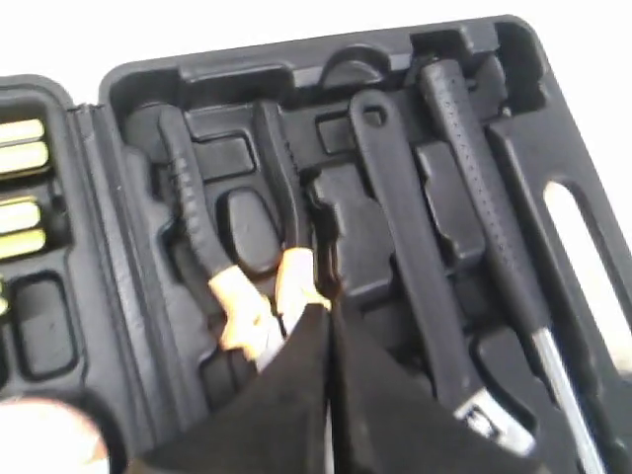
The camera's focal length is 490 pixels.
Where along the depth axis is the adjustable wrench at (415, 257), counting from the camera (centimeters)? ~20.2 centimeters
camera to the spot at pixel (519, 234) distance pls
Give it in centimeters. ~22.2 centimeters
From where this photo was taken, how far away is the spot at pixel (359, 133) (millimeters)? ~209 millimeters
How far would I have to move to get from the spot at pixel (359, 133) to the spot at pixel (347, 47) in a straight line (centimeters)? ~4.2 centimeters
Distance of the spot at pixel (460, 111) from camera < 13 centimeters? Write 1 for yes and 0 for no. 0
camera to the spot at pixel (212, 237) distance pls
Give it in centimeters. ~18.9 centimeters
